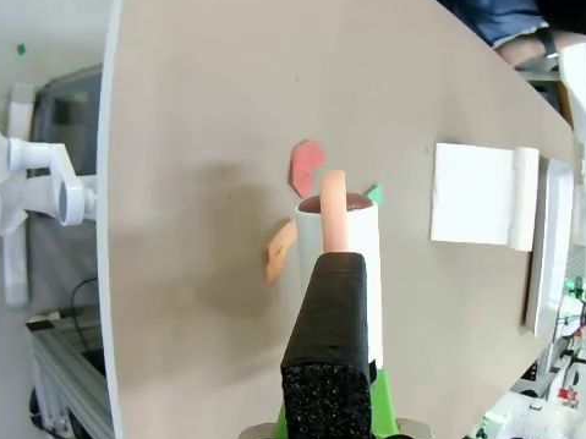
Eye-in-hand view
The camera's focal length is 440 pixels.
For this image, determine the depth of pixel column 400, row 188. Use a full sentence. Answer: The z-distance from the camera to pixel column 400, row 188 is 40.3 cm.
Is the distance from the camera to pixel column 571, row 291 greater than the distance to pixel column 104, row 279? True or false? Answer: true
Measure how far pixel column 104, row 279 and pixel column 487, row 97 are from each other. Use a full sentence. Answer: As the crow flies, pixel column 104, row 279 to pixel column 487, row 97 is 53.3 cm.
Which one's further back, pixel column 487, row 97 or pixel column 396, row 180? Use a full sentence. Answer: Between pixel column 487, row 97 and pixel column 396, row 180, the one lying at greater depth is pixel column 487, row 97.
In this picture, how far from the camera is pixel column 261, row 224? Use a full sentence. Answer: From the lens, pixel column 261, row 224 is about 28.7 cm away.
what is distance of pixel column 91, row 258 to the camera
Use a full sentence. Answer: Measured from the camera, pixel column 91, row 258 is 101.0 cm away.
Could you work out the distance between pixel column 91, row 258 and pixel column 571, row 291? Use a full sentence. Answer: Measured in 3D, the distance from pixel column 91, row 258 to pixel column 571, row 291 is 233.4 cm.
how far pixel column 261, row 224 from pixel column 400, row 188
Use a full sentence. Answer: distance from pixel column 261, row 224 to pixel column 400, row 188 is roughly 17.0 cm
